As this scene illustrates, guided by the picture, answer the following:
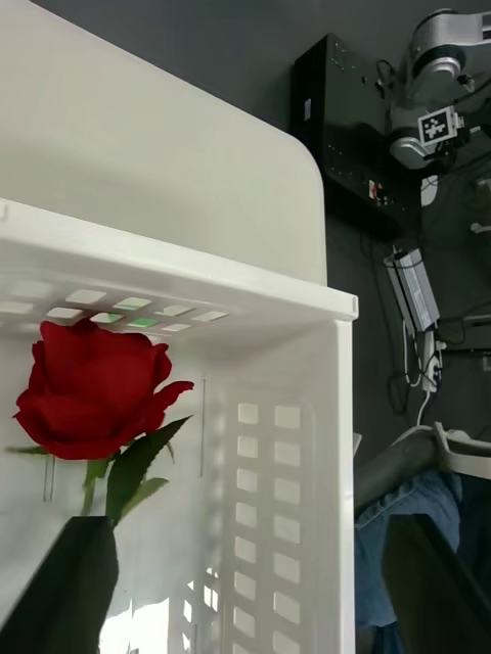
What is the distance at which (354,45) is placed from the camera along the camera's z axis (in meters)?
1.973

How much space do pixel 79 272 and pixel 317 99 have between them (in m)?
1.599

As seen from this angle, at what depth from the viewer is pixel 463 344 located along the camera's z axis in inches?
87.63

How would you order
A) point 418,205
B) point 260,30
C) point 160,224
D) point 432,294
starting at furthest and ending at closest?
point 432,294 → point 418,205 → point 260,30 → point 160,224

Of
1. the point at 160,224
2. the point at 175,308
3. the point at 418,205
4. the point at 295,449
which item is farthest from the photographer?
the point at 418,205

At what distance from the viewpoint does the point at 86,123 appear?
278 mm

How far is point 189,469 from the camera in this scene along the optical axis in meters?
0.300

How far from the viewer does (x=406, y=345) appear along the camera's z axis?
6.270 ft

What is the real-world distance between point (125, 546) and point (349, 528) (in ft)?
0.479

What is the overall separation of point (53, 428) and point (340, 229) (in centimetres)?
164.2

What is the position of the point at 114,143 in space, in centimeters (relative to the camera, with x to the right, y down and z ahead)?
(-9.1, -13.4, 28.9)

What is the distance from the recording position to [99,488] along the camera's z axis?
0.839 feet

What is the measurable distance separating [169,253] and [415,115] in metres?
1.575

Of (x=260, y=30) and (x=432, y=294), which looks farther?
(x=432, y=294)

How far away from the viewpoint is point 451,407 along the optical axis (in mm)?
2118

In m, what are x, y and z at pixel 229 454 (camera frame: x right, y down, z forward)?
(-0.008, 0.098, 0.311)

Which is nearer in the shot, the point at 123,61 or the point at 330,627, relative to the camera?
the point at 330,627

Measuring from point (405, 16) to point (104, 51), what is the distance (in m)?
2.837

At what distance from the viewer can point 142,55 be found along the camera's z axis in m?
1.225

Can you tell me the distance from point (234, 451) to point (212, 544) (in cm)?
7.2

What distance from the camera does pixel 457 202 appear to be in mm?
2582

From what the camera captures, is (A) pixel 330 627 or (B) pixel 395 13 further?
(B) pixel 395 13

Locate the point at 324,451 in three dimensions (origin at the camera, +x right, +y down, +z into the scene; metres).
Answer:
(0.054, 0.078, 0.256)
